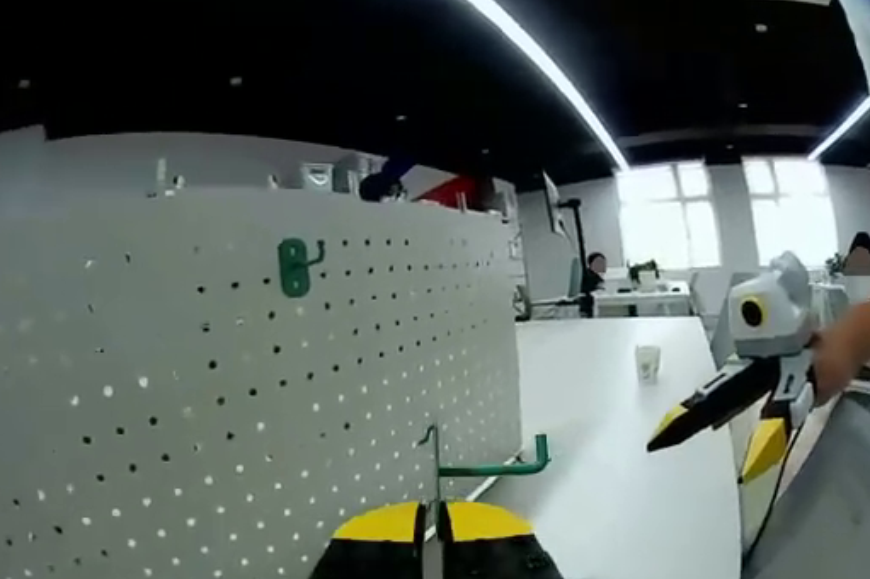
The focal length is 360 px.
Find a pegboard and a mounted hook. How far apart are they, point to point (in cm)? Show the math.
Pegboard: at (200, 428), depth: about 20.3 cm
Mounted hook: at (295, 268), depth: about 26.1 cm
Difference in the image plane: about 12.5 cm
Depth difference = 26.1 - 20.3 = 5.8 cm
Straight-line distance = sqrt(difference in the image plane^2 + depth difference^2) = sqrt(12.5^2 + 5.8^2) = 13.8 cm
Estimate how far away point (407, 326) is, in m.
0.356
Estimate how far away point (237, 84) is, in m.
1.870
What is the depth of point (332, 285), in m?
0.289
